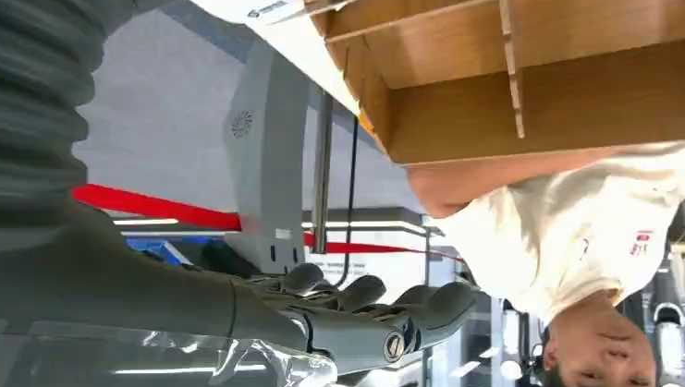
Is the spot at column 422, row 219 nearer the camera than the spot at column 598, row 217, or is it the reverse?
The spot at column 598, row 217
In this picture, how far from the camera is the spot at column 584, row 176? Round it.
29 in
The spot at column 622, row 171 is how far from the camera? Round it.
29 in
Depth of the spot at column 594, row 173 from the viewer? Round it.
29 in
depth from camera for the spot at column 469, row 196
Round it.
25 in
From this vantage point, how far off is the spot at column 519, row 203? Round it.
28 in
